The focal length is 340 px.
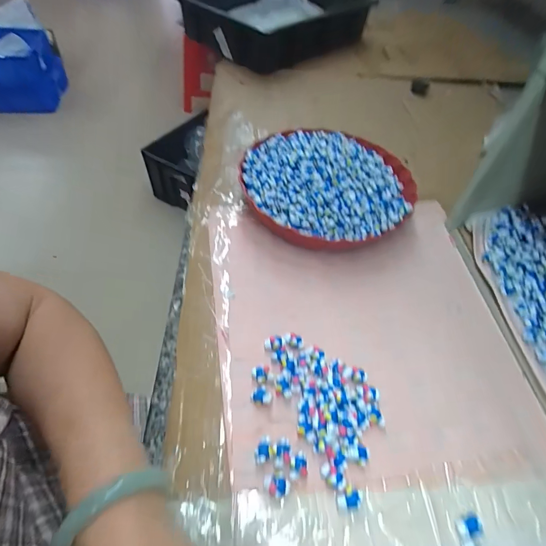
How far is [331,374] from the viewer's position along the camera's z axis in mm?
343

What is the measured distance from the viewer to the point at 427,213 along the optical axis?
1.729ft

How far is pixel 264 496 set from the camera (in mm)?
278

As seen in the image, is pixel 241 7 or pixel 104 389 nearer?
pixel 104 389

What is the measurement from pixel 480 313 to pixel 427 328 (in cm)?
6.7

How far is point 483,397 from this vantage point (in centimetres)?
34.7

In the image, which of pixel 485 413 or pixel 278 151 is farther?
pixel 278 151

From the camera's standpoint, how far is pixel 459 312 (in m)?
0.406

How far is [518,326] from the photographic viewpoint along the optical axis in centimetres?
38.5

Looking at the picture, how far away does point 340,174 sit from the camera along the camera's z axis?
0.456m

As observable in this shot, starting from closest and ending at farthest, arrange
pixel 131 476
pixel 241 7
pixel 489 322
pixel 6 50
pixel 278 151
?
pixel 131 476, pixel 489 322, pixel 278 151, pixel 241 7, pixel 6 50

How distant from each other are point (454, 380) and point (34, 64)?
2.736 meters

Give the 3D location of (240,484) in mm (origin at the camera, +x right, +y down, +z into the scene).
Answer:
(-27, 174, 284)

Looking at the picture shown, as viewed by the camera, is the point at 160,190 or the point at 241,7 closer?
the point at 241,7

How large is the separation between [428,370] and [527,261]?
19.8 centimetres

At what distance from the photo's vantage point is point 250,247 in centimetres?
45.6

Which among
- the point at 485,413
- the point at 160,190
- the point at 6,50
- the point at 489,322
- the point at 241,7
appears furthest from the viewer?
the point at 6,50

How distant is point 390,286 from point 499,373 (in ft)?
0.469

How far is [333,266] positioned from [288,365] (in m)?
0.150

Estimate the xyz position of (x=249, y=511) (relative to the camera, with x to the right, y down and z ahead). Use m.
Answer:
(-0.019, 0.189, 0.273)

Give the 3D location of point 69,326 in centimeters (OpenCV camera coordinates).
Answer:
(-17.8, 4.7, 30.1)

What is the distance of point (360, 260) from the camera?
44.1cm

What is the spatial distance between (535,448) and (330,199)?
32.9cm
